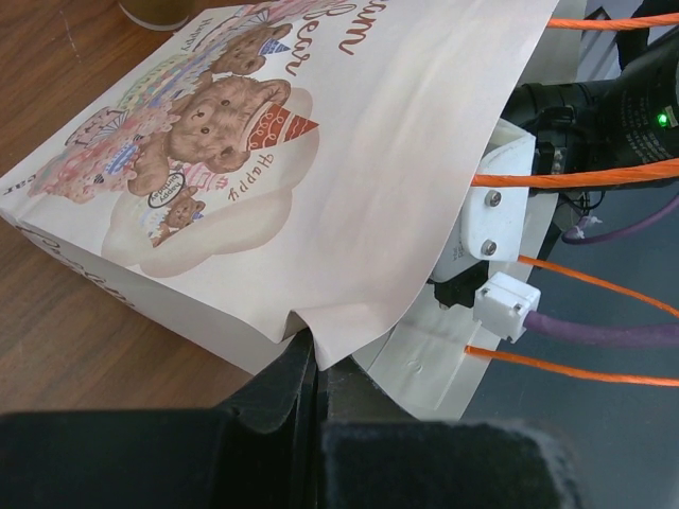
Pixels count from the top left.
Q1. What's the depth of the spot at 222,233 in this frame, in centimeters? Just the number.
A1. 15.1

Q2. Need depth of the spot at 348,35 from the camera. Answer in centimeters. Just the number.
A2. 16.6

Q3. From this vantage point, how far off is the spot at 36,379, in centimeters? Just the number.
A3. 30.0

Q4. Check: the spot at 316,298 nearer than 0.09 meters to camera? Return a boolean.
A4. False

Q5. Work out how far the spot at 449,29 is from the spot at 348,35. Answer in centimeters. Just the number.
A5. 4.1

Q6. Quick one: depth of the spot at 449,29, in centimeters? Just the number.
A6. 14.9

